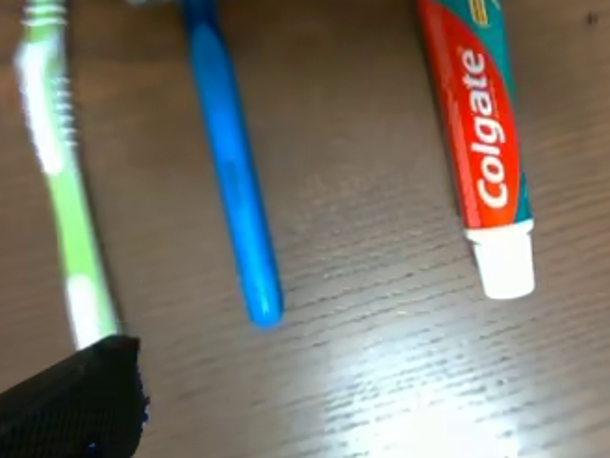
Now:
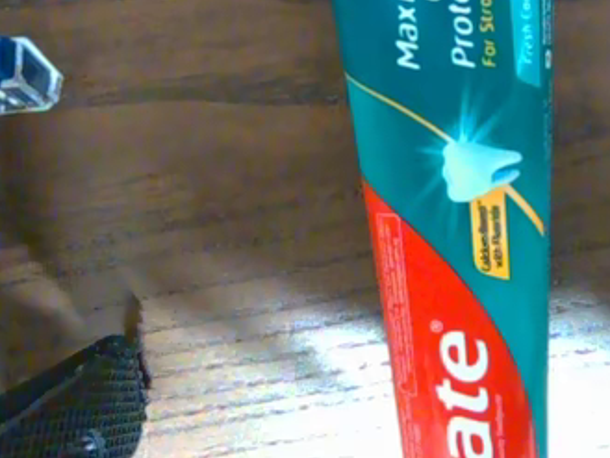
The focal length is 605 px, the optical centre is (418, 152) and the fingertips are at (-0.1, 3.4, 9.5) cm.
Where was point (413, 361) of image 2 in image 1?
[451, 69]
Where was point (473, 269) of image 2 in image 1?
[473, 23]
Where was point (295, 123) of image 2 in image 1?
out of view
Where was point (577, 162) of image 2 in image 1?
out of view
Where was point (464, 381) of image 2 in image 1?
[474, 73]
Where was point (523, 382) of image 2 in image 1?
[502, 73]
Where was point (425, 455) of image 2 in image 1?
[460, 111]
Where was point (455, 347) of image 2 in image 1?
[469, 57]
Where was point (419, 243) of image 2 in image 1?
[448, 13]
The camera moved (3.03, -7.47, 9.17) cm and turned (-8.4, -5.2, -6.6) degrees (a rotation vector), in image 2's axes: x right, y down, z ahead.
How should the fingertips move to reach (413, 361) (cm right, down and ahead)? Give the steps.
Match in image 1: (451, 69)
Lens distortion: small
With the camera's turn undone = (451, 69) rotated by (8.4, 5.2, 6.6) degrees = (523, -17)
Disparity in y = -17 - 361 = -378 px
Pixels from centre = -17 - 152 = -169 px
Depth = (focal length * move down - pixels from centre * move ahead) / disparity = (605 * (-7.47) - (-169) * 9.17) / (-378) = (-4519.35 - (-1549.73)) / (-378) = -2969.62 / (-378) = 7.9 cm
Right of the camera = (x - centre x) * depth / focal length = (413 - 418) * 7.9 / 605 = -0.1 cm
Down from the camera = (y - centre y) * depth / focal length = (361 - 152) * 7.9 / 605 = 2.7 cm
Offset = (right, down, depth) - fingertips = (-0.1, 2.7, 7.9) - (-0.1, 3.4, 9.5) = (0.0, -0.7, -1.6) cm
Would the fingertips close on that exact spot? maybe
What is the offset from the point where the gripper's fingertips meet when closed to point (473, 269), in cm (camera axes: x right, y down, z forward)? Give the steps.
Match in image 1: (473, 23)
Lens distortion: small
With the camera's turn undone = (473, 23) rotated by (8.4, 5.2, 6.6) degrees = (553, -65)
Disparity in y = -65 - 269 = -334 px
Pixels from centre = -65 - 152 = -217 px
Depth = (focal length * move down - pixels from centre * move ahead) / disparity = (605 * (-7.47) - (-217) * 9.17) / (-334) = (-4519.35 - (-1989.89)) / (-334) = -2529.46 / (-334) = 7.6 cm
Right of the camera = (x - centre x) * depth / focal length = (473 - 418) * 7.6 / 605 = 0.7 cm
Down from the camera = (y - centre y) * depth / focal length = (269 - 152) * 7.6 / 605 = 1.5 cm
Offset = (right, down, depth) - fingertips = (0.7, 1.5, 7.6) - (-0.1, 3.4, 9.5) = (0.8, -1.9, -1.9) cm
Would the fingertips close on that exact spot? no
